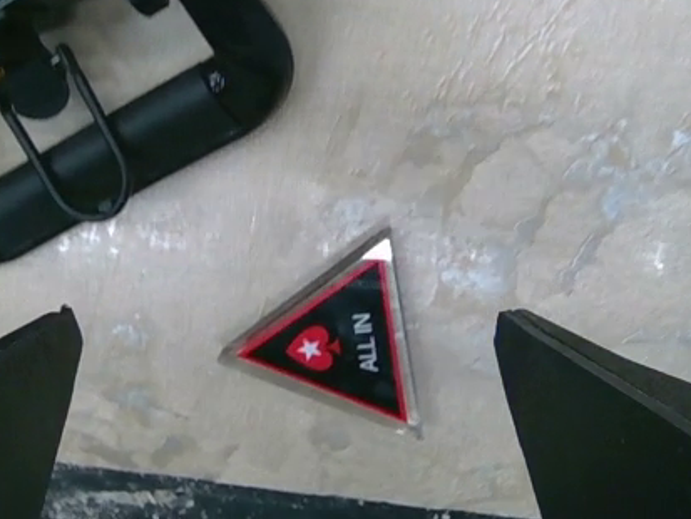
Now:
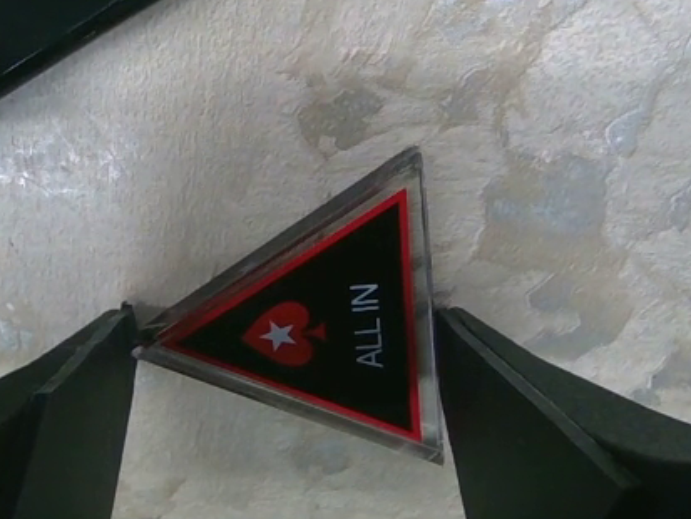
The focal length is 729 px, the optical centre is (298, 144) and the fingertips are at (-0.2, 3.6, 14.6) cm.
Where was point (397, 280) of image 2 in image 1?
[382, 312]
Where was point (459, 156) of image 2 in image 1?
[420, 238]
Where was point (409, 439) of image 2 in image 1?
[399, 421]
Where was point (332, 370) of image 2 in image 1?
[345, 372]
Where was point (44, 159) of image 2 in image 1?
[168, 225]
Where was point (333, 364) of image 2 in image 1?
[345, 368]
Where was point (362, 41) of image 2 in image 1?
[362, 164]
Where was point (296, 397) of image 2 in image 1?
[323, 390]
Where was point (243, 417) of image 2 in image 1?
[279, 405]
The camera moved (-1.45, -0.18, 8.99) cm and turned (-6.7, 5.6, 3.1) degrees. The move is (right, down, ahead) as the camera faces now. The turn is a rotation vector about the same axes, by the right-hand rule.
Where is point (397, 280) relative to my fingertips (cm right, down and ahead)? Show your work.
Same point in image 1: (382, 312)
Lens distortion: small
With the camera's turn undone = (382, 312) rotated by (6.7, -5.6, -3.1) degrees = (316, 221)
Shift in x = 316 - 397 = -81 px
Pixels from centre = 316 - 298 = 18 px
Depth = (focal length * move right - pixels from centre * move ahead) / shift = (729 * (-1.45) - 18 * 8.99) / (-81) = (-1057.05 - 161.82) / (-81) = -1218.87 / (-81) = 15.0 cm
Right of the camera = (x - centre x) * depth / focal length = (397 - 298) * 15.0 / 729 = 2.0 cm
Down from the camera = (y - centre y) * depth / focal length = (280 - 144) * 15.0 / 729 = 2.8 cm
From the fingertips = (right, down, depth) - fingertips = (2.0, 2.8, 15.0) - (-0.2, 3.6, 14.6) = (2.2, -0.8, 0.4) cm
Between the fingers? maybe
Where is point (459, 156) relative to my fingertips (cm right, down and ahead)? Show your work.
Same point in image 1: (420, 238)
Lens distortion: small
With the camera's turn undone = (420, 238) rotated by (6.7, -5.6, -3.1) degrees = (350, 147)
Shift in x = 350 - 459 = -109 px
Pixels from centre = 350 - 298 = 52 px
Depth = (focal length * move right - pixels from centre * move ahead) / shift = (729 * (-1.45) - 52 * 8.99) / (-109) = (-1057.05 - 467.48) / (-109) = -1524.53 / (-109) = 14.0 cm
Right of the camera = (x - centre x) * depth / focal length = (459 - 298) * 14.0 / 729 = 3.1 cm
Down from the camera = (y - centre y) * depth / focal length = (156 - 144) * 14.0 / 729 = 0.2 cm
From the fingertips = (right, down, depth) - fingertips = (3.1, 0.2, 14.0) - (-0.2, 3.6, 14.6) = (3.3, -3.4, -0.6) cm
Between the fingers? no
